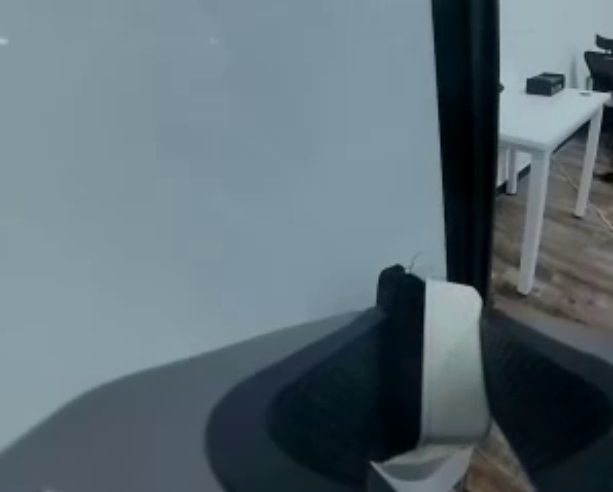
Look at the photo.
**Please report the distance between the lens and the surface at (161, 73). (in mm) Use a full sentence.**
The range from the camera to the surface at (161, 73) is 80 millimetres.

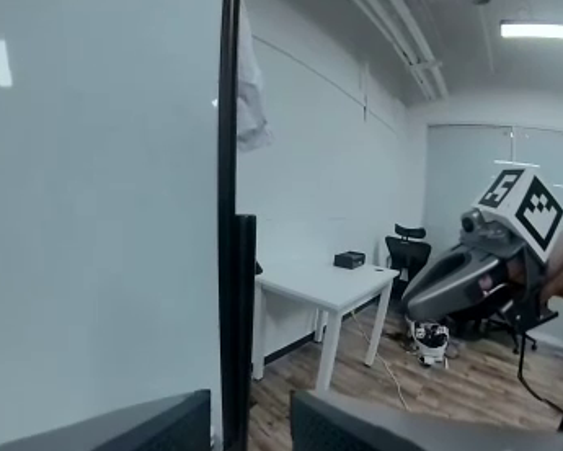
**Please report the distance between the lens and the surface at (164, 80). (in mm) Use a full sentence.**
The range from the camera to the surface at (164, 80) is 176 millimetres.

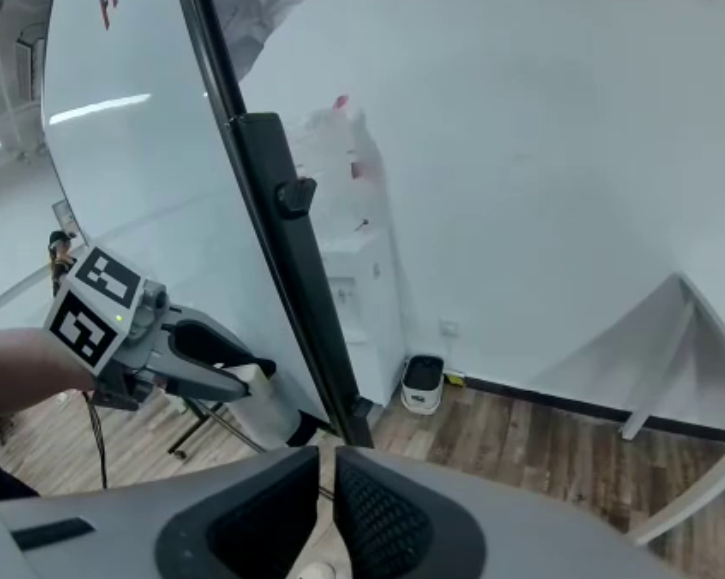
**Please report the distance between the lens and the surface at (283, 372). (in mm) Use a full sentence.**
The range from the camera to the surface at (283, 372) is 277 millimetres.

